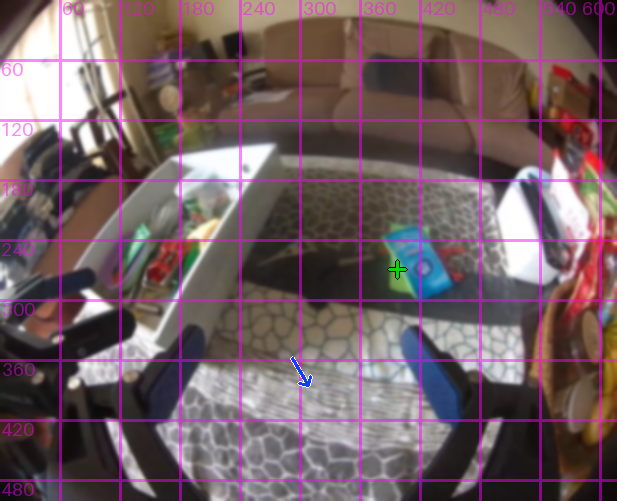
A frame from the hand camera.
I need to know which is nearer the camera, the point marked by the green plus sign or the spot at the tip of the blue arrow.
The spot at the tip of the blue arrow.
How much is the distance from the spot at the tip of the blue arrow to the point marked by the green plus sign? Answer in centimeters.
Approx. 20.8 cm.
